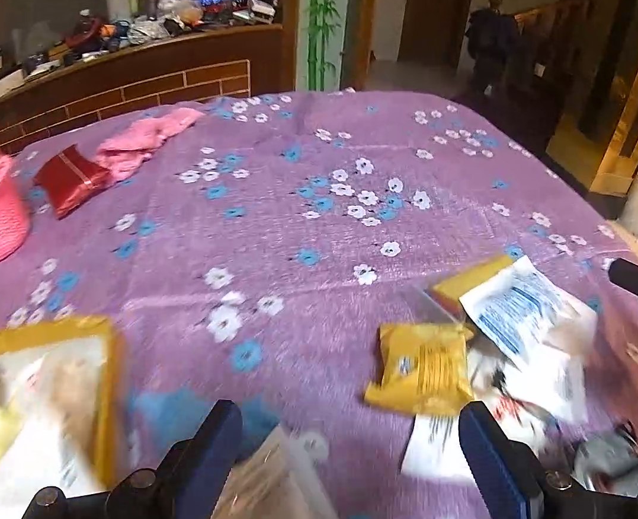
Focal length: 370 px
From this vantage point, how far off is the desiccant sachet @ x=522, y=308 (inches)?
About 8.7 in from the camera.
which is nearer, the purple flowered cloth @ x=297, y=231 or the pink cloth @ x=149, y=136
The nearer one is the purple flowered cloth.
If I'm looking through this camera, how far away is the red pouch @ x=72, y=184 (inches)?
14.2 in, roughly.
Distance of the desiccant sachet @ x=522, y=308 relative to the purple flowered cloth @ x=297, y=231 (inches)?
Approximately 7.8 in.
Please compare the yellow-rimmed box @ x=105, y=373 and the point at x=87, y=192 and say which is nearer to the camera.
The yellow-rimmed box @ x=105, y=373 is nearer the lens.
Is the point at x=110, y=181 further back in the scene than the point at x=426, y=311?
yes
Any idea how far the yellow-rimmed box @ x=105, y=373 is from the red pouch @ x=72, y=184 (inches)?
I get 12.0 in.
